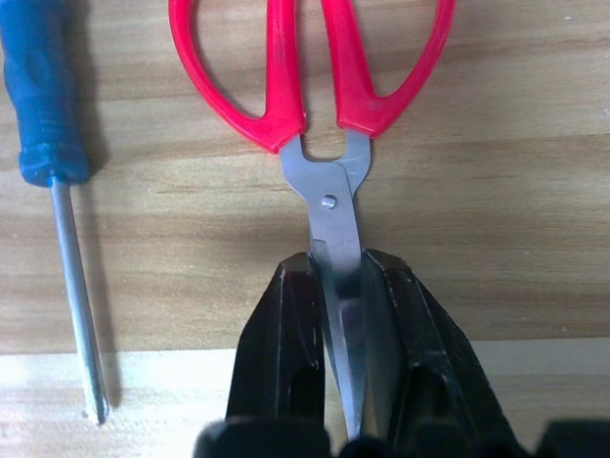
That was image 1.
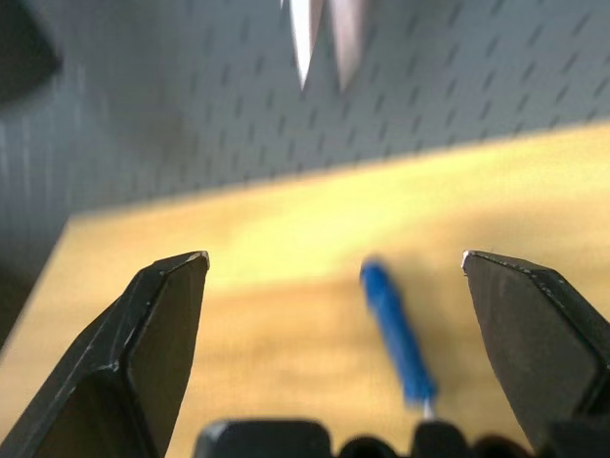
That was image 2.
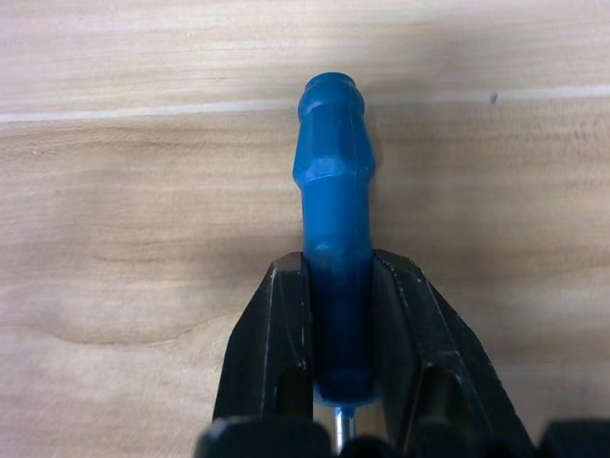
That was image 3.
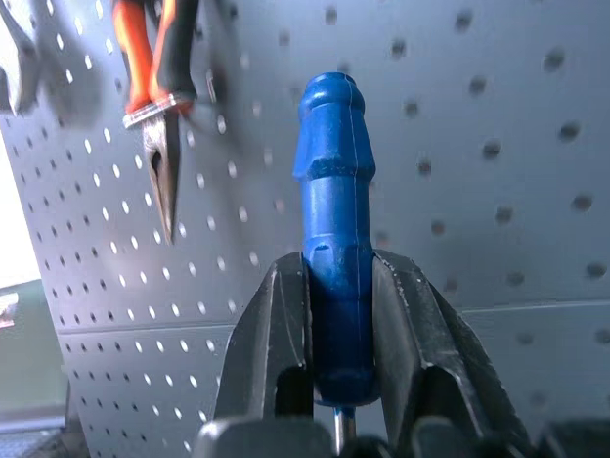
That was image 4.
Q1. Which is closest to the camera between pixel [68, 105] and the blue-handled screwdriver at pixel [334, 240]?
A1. The blue-handled screwdriver at pixel [334, 240]

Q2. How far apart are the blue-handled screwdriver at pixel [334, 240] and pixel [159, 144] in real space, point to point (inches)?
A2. 5.9 inches

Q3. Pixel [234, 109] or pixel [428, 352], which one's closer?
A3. Pixel [428, 352]

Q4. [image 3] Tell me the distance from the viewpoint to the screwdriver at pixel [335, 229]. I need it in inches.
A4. 3.6 inches

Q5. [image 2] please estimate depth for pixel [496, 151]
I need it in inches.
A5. 11.4 inches

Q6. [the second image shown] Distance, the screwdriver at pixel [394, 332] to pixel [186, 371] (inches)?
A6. 6.1 inches

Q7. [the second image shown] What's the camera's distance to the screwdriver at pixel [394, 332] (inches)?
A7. 8.6 inches

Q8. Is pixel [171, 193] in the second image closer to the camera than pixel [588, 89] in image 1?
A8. No

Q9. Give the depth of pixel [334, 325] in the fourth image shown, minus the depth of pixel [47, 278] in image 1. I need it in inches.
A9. -1.4 inches

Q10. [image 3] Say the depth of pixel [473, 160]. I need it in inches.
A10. 4.6 inches

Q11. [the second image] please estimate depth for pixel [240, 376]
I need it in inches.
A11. 9.9 inches

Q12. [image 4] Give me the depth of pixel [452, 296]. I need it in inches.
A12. 6.5 inches

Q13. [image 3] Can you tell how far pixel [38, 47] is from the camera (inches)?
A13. 5.8 inches

